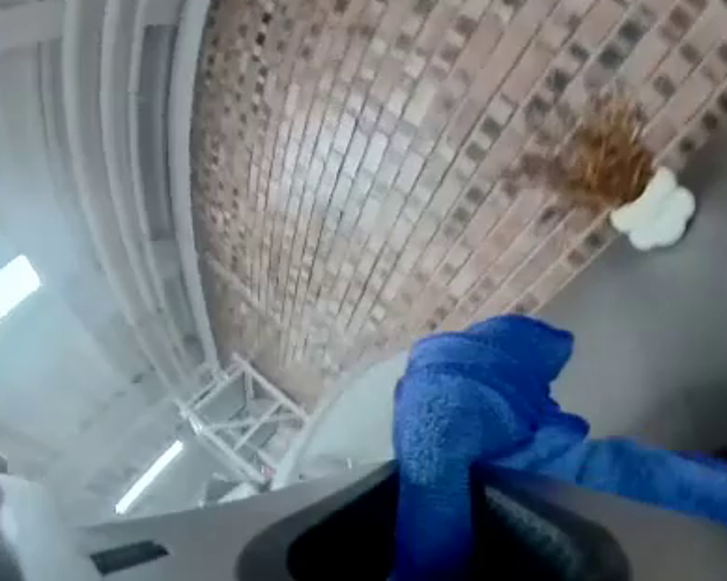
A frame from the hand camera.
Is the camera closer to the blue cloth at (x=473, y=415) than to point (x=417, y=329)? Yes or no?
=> yes
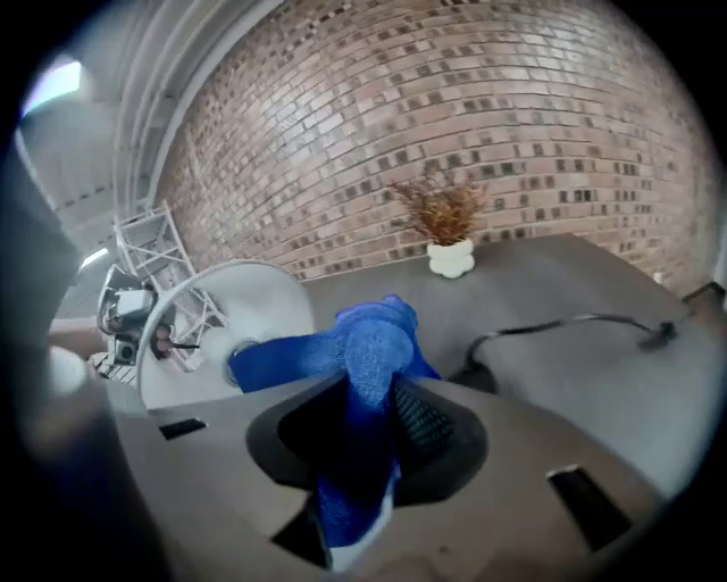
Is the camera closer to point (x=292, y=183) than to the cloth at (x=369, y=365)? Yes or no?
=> no
